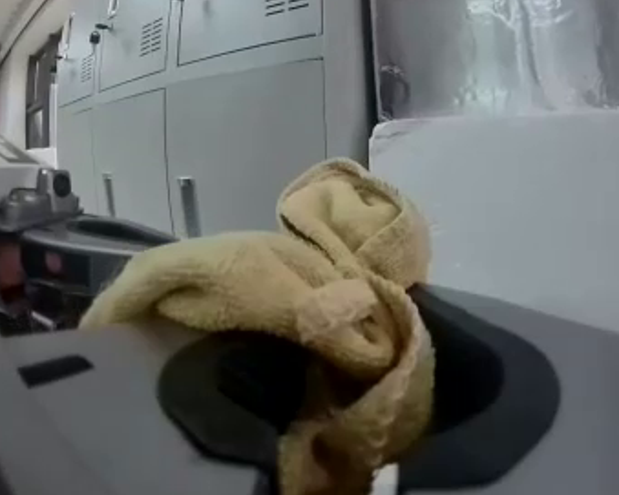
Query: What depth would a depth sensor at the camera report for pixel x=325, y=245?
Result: Roughly 0.087 m.
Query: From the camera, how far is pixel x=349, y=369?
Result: Depth: 0.084 m.
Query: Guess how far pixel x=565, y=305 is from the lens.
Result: The camera is 0.210 m from pixel x=565, y=305.
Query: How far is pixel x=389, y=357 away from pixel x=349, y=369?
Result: 0.012 m
